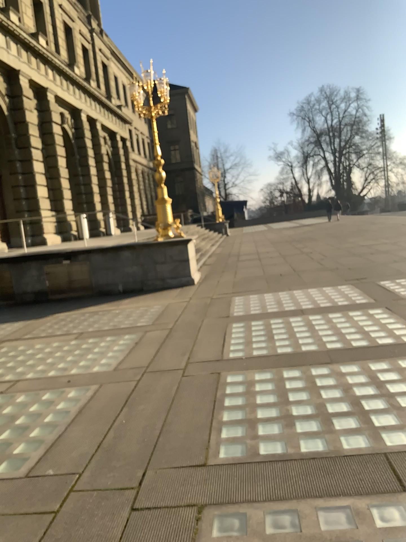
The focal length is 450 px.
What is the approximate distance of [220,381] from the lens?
14.0ft

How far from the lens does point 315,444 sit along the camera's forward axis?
2998mm

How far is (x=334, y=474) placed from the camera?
2.65m

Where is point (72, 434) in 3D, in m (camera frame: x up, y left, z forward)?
(-1.32, 1.01, 3.55)

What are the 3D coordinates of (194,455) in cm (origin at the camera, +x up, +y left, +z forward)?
(-127, 5, 304)

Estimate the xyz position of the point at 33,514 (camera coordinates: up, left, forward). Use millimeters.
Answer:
(-1424, 962, 2600)

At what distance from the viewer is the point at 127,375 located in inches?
186

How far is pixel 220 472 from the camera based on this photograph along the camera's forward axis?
9.18ft

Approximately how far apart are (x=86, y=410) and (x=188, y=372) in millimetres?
1072

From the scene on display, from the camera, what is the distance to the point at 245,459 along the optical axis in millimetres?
2914

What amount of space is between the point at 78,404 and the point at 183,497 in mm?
1827

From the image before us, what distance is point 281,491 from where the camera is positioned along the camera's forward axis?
254cm

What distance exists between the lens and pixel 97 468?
9.92 ft

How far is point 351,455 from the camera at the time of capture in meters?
2.82
